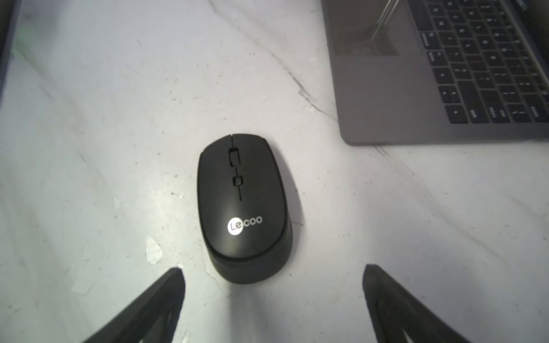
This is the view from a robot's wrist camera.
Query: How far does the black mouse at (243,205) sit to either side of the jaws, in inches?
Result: 0.7 in to the left
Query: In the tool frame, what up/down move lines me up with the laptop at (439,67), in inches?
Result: 3.4 in up
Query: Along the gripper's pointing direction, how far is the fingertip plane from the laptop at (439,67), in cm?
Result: Roughly 14.1 cm
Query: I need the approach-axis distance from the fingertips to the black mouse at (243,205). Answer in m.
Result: Roughly 0.034 m
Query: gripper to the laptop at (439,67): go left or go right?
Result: Right
